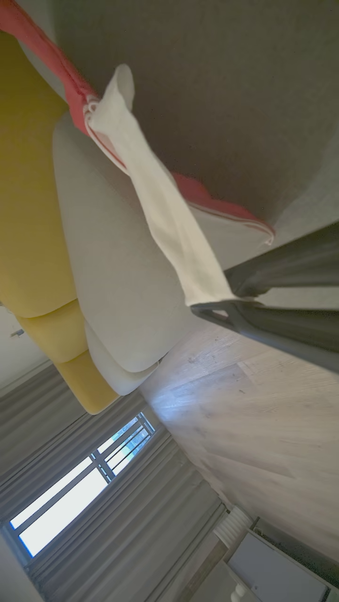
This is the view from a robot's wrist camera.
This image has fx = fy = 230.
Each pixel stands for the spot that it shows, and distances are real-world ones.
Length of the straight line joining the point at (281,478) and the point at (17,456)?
290 cm

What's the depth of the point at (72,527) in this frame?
244 cm

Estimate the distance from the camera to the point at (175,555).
255 cm

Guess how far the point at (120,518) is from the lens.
261 cm

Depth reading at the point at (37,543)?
239 cm

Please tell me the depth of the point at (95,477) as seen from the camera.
284 cm

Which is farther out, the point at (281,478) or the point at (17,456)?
the point at (17,456)

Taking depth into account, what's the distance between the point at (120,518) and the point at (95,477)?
55 cm

